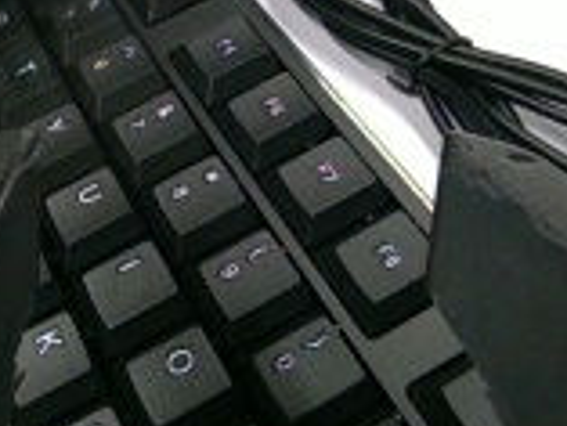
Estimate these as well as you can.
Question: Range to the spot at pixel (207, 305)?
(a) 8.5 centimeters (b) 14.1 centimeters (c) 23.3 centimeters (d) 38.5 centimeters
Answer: (b)

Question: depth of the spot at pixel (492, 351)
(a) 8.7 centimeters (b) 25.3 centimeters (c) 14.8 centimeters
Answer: (a)

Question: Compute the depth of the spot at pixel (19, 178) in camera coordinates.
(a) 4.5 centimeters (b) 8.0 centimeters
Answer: (b)

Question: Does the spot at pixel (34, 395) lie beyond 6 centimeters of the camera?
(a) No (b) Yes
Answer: (b)

